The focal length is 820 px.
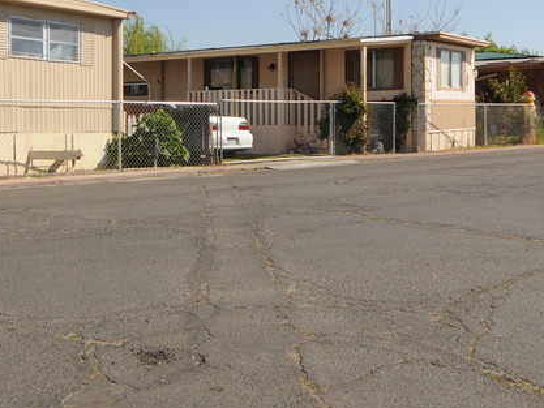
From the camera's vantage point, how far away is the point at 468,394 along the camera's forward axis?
14.4ft

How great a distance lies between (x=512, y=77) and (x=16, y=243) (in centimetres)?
2529

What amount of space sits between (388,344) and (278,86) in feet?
71.3

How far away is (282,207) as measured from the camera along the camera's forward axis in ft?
37.5

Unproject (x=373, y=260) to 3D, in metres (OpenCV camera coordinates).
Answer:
(0.93, 0.50, 7.73)

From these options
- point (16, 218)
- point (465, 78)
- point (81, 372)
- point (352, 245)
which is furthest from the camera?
point (465, 78)

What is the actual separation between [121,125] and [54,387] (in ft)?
46.1

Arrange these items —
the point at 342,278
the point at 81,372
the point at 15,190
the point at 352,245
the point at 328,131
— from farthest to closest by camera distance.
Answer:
1. the point at 328,131
2. the point at 15,190
3. the point at 352,245
4. the point at 342,278
5. the point at 81,372

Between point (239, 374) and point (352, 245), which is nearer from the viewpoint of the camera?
point (239, 374)

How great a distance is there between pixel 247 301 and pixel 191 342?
106cm

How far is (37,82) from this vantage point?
17.4 m

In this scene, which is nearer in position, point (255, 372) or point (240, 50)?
point (255, 372)

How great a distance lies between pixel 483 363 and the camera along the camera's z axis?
192 inches

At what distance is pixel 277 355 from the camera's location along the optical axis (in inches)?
194

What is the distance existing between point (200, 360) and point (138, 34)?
55.0 m

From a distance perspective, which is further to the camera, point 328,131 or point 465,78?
point 465,78

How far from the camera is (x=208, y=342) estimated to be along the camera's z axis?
5.12m

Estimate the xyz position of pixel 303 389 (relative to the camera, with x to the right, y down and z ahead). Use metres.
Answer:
(0.15, 0.94, 4.38)

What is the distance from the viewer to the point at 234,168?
18.3m

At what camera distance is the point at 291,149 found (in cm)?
2442

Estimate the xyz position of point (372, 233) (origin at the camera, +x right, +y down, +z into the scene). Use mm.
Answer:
(1088, 308, 9157)

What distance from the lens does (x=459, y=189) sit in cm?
1367

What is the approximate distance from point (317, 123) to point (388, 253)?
16148 mm
